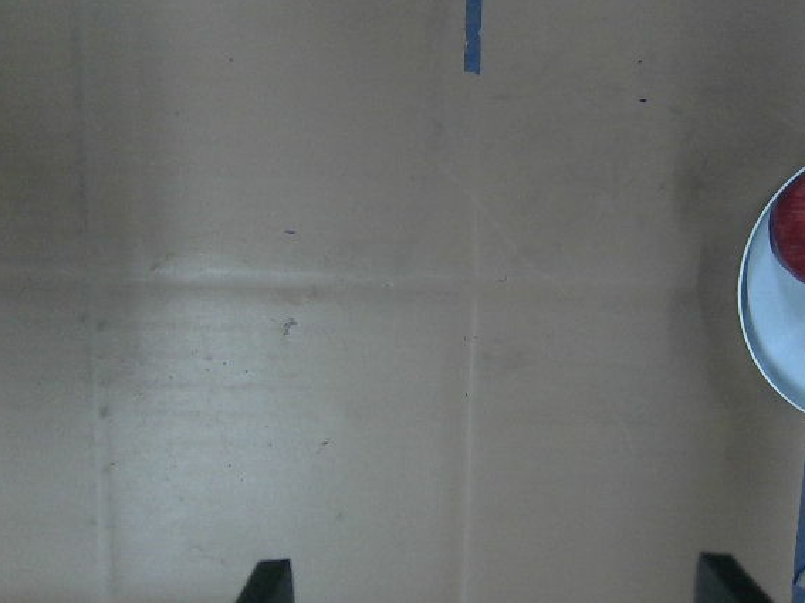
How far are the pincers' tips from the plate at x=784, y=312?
341 millimeters

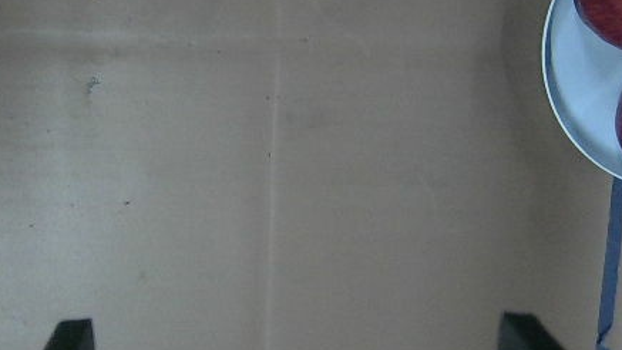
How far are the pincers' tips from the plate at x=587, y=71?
340 millimeters

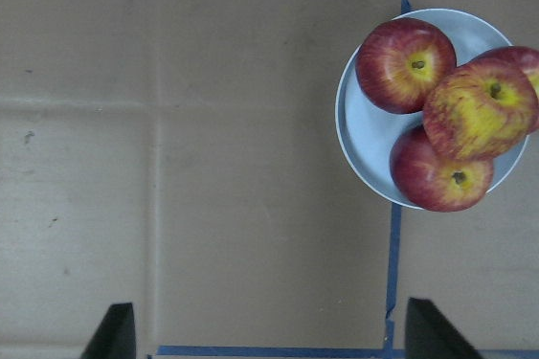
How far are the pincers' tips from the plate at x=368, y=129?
289 millimeters

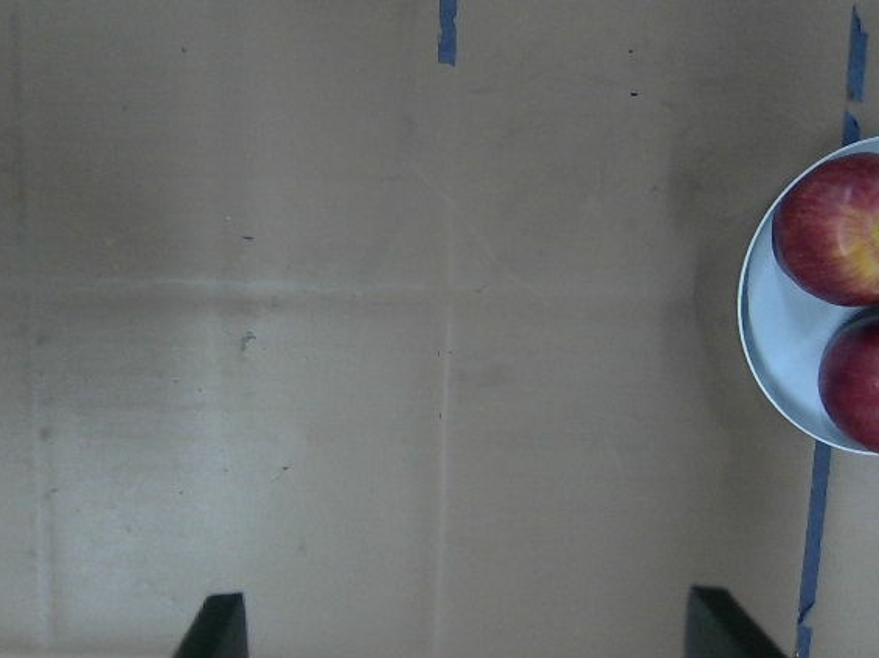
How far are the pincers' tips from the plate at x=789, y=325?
342 millimeters

